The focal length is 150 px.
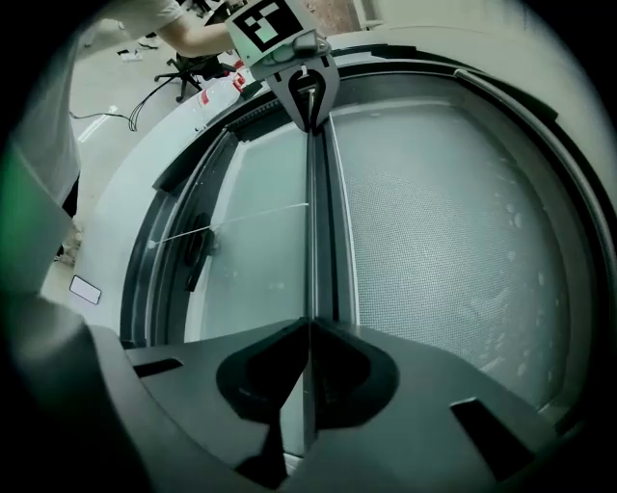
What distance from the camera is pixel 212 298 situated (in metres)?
0.237

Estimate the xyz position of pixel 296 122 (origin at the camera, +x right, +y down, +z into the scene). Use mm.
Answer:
(-23, -193, 182)

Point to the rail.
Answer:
[316, 213]

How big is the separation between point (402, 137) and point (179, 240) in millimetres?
501

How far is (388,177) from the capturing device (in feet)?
0.666

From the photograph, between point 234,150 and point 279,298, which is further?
point 234,150

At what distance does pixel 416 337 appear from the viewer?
0.123 metres

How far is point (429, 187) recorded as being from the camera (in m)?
0.174

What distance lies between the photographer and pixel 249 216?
27.8 centimetres

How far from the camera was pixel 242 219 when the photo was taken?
11.14 inches

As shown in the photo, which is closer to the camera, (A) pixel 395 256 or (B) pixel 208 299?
(A) pixel 395 256

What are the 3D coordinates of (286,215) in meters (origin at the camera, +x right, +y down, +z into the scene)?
(-0.042, -0.056, 0.244)

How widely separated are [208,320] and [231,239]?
16.4 centimetres

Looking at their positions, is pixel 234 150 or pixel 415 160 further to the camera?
pixel 234 150

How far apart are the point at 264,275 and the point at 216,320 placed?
13.1 centimetres

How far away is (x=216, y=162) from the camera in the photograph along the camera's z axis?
0.331 m

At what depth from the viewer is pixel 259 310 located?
19.8 centimetres

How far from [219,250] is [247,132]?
0.408 m
